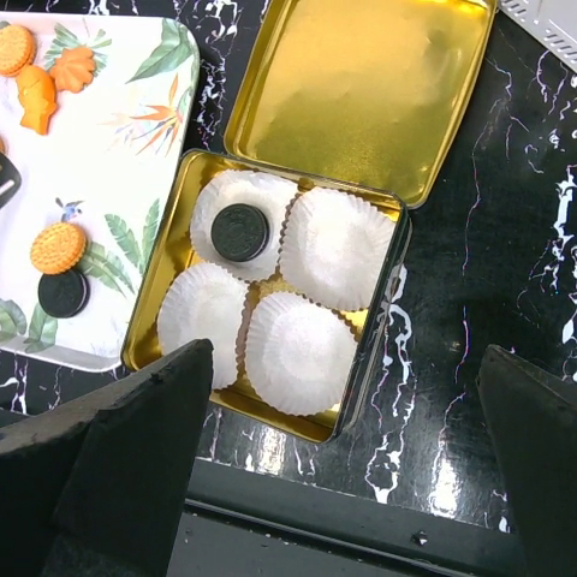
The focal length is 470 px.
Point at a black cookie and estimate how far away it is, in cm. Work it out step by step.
Pixel: (241, 225)
Opposite edges: (239, 203), (239, 261)
Size in the image = 261 - 203 = 58 px
Actual size ~ 4.5 cm
Depth = focal length * actual size / size in the image = 470 * 4.5 / 58 = 36.5 cm
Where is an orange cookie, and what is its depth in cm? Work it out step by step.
Pixel: (59, 245)
Opposite edges: (38, 268), (79, 227)
Size in the image = sqrt((79 - 38)**2 + (268 - 227)**2) = 58 px
Actual size ~ 4.7 cm
Depth = focal length * actual size / size in the image = 470 * 4.7 / 58 = 38.1 cm
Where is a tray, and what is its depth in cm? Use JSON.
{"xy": [356, 90], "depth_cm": 36.6}
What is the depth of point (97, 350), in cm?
40.1
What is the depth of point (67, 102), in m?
0.428
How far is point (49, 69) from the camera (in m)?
0.434
